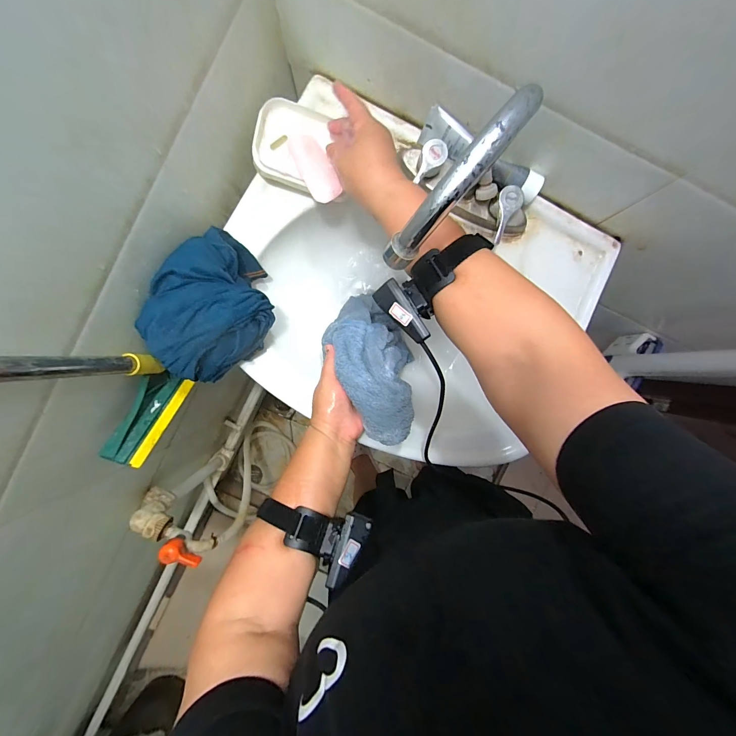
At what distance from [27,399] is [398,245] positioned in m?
0.341

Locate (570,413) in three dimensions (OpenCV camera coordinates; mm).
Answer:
(128, 29, 211)

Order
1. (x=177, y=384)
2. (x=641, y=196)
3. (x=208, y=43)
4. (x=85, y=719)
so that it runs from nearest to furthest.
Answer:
1. (x=208, y=43)
2. (x=641, y=196)
3. (x=177, y=384)
4. (x=85, y=719)

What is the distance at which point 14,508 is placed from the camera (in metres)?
0.338

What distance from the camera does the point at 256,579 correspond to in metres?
0.285

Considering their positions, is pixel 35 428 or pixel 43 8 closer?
pixel 43 8

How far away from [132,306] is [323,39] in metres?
0.344

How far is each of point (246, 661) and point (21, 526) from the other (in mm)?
322

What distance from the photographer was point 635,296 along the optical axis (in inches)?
24.79

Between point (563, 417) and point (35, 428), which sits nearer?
point (563, 417)

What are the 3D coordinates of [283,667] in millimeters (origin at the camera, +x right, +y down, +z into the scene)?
(-63, 222, 249)

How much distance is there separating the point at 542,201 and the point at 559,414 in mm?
329

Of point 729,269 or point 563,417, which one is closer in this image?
point 563,417

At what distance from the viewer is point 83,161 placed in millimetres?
246

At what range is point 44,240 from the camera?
0.810 feet

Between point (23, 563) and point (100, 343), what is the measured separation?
0.300 meters

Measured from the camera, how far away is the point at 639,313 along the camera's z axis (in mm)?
643

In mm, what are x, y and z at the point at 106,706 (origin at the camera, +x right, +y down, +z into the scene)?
(-671, 869, 863)

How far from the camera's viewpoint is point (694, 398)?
79.7 centimetres

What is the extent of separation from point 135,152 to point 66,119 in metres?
0.049

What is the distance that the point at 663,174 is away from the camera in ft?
1.069

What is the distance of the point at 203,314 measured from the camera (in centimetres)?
34.6

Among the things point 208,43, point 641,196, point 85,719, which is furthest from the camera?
point 85,719
